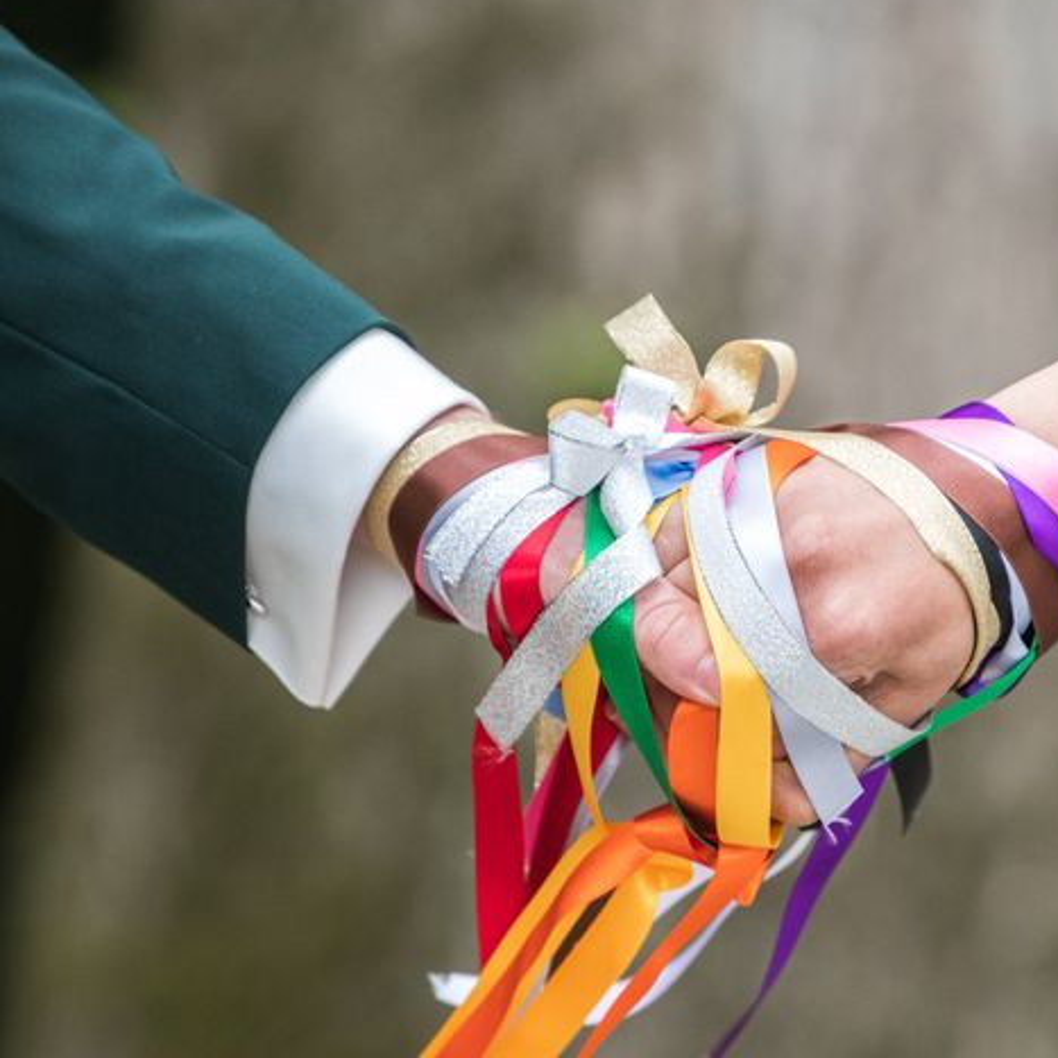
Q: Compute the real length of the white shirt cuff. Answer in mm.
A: 100 millimetres.
